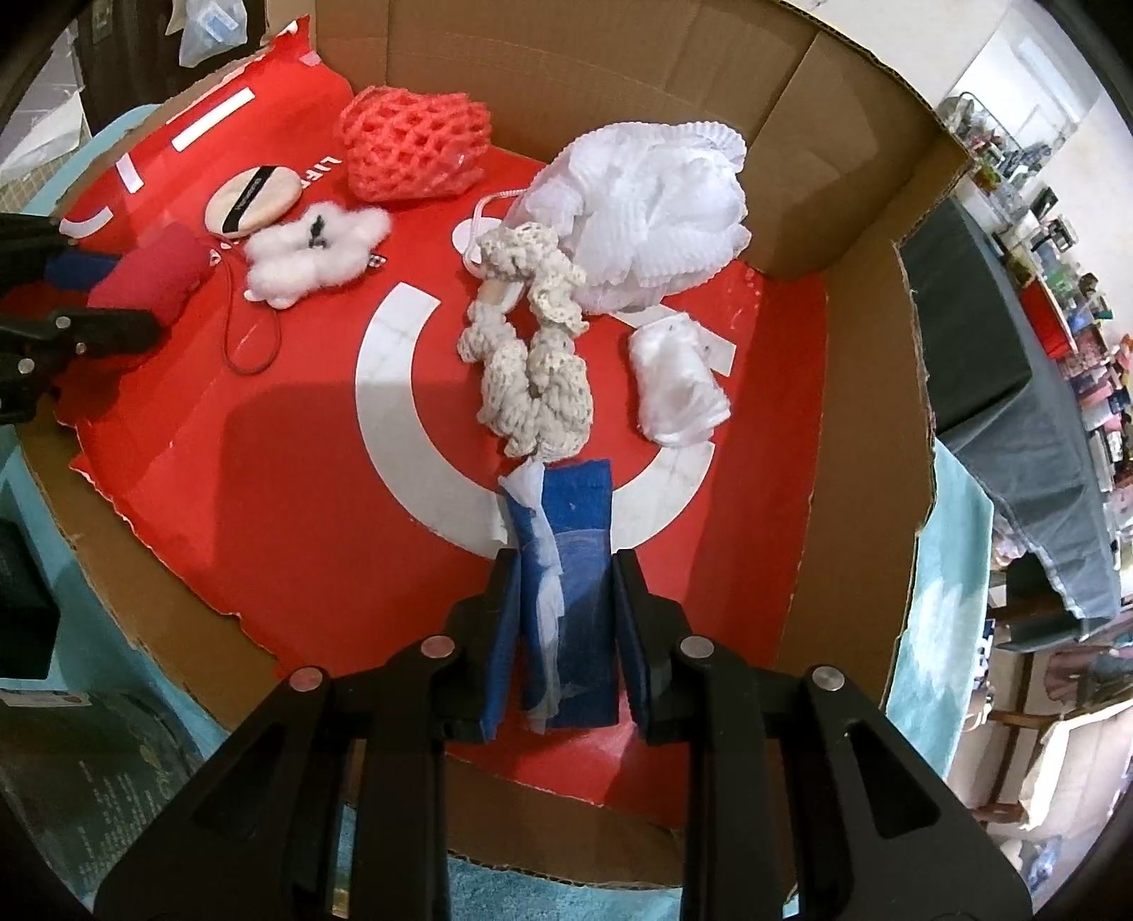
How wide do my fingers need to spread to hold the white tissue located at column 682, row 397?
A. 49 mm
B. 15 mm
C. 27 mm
C. 27 mm
